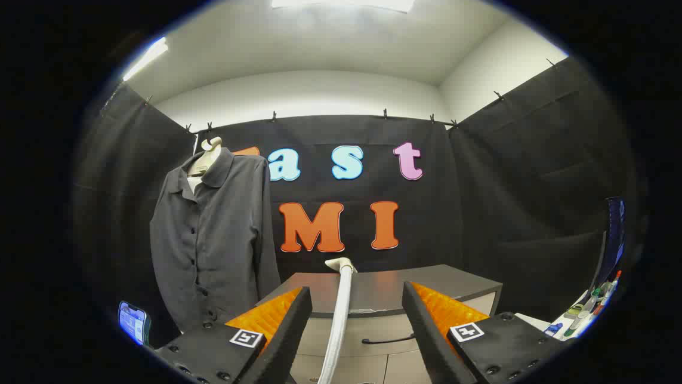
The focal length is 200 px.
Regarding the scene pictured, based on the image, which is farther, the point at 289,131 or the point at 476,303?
the point at 289,131

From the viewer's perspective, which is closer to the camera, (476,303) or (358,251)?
(476,303)

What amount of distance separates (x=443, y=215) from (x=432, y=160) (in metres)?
0.465

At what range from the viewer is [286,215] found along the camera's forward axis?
1172mm

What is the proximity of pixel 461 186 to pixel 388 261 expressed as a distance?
2.695 feet

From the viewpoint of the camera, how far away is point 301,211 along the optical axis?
1182mm

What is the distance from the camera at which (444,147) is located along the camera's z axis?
1347 mm

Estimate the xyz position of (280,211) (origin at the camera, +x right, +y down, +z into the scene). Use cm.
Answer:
(-38.3, 13.1, 118.2)

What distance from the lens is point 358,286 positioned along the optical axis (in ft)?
1.538

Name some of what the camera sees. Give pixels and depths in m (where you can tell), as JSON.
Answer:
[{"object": "phone", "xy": [133, 322]}, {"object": "tabletop", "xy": [386, 287], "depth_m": 0.444}, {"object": "dark grey buttoned shirt", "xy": [212, 236], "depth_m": 0.435}]

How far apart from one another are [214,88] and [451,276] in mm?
3644

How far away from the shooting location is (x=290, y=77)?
2.246 metres

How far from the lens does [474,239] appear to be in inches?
41.27

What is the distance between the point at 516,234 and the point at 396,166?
3.035ft

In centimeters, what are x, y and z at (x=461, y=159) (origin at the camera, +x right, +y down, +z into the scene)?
(89.5, -30.0, 125.8)

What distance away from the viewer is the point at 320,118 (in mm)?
1399

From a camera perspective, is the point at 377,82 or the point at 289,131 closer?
the point at 289,131

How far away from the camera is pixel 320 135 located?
1.346m
